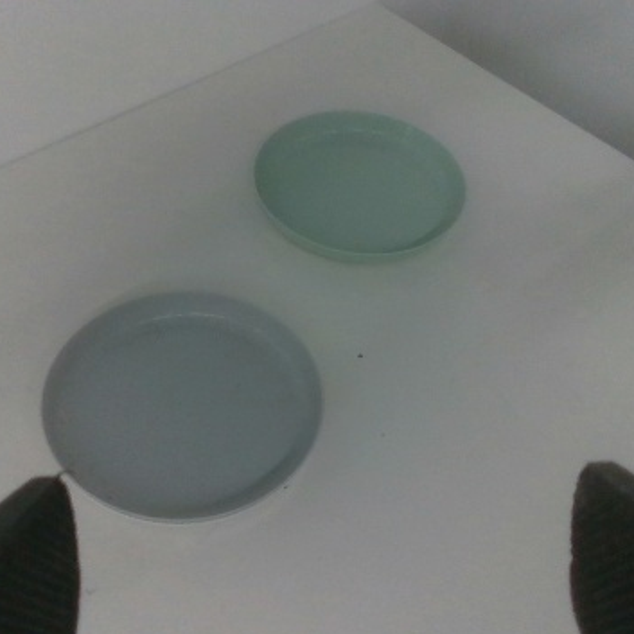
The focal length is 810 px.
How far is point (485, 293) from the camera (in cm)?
64.4
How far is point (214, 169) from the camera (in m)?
0.71
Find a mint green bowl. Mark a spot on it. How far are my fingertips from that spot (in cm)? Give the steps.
Where the fingertips would meet: pixel (330, 521), depth ≈ 11.9 cm
Mint green bowl: pixel (358, 176), depth ≈ 71.4 cm
Forward = object depth - fingertip depth = 71.4 - 11.9 = 59.5 cm
Right of the fingertips ≈ 4.3 cm
Down from the fingertips ≈ -16.0 cm
Distance = √(forward² + right² + down²) = √(59.5² + 4.3² + (-16.0)²) = 61.8 cm
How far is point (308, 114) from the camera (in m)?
0.77
